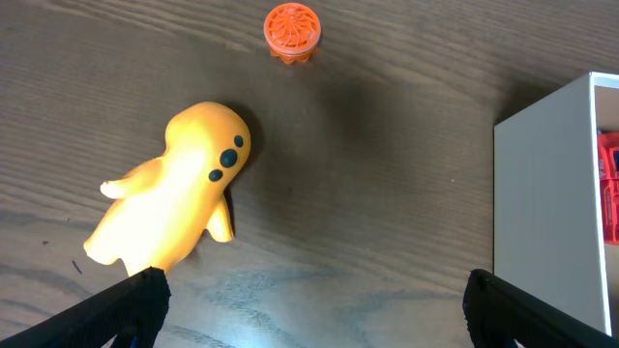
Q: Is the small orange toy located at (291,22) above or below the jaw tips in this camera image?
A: The small orange toy located at (291,22) appears above the jaw tips in the camera image.
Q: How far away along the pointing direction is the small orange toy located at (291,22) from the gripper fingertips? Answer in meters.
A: About 0.243 m.
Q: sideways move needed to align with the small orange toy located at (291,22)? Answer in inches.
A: Just about 0.7 in to the left.
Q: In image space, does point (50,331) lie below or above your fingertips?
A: Point (50,331) appears below the fingertips in the camera image.
